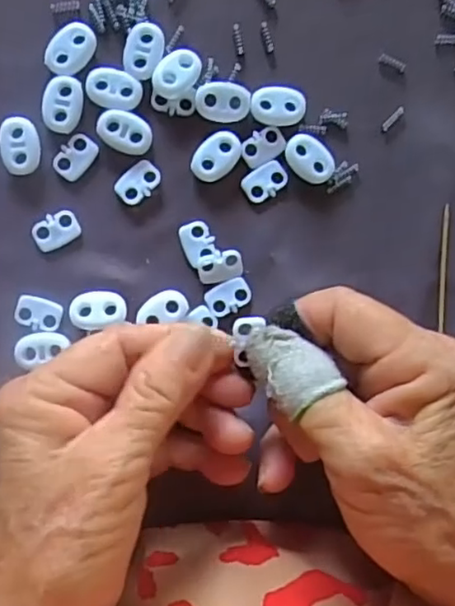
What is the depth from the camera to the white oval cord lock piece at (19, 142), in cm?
25.2
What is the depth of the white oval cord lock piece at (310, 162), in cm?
26.2
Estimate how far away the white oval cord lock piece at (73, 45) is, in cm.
25.0
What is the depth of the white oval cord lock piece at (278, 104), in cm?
25.9
